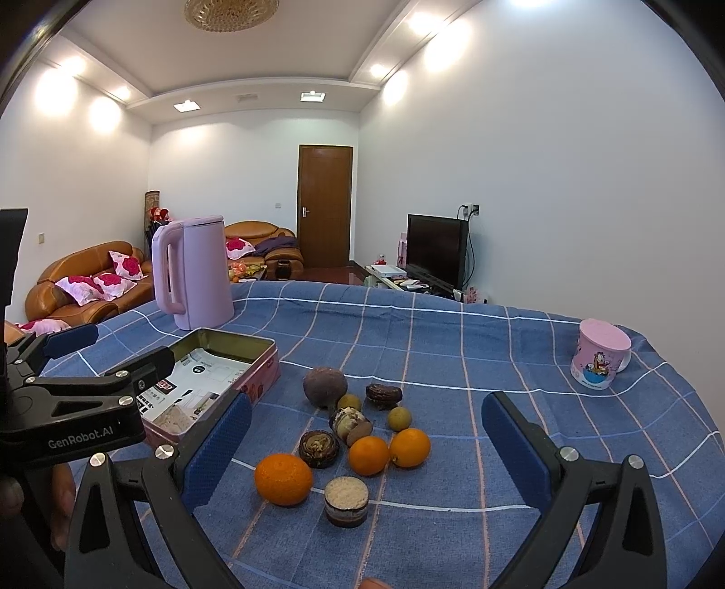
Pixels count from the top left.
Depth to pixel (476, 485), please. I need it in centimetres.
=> Close to 19.8 cm.
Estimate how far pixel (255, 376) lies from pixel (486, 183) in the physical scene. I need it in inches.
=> About 66.8 in, straight-line.
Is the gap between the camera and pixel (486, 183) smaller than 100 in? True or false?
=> true
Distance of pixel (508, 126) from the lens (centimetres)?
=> It's 117.3 cm away.
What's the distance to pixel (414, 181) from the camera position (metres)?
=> Looks like 2.360 m.
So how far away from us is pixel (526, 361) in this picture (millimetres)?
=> The camera is 405 mm from pixel (526, 361).
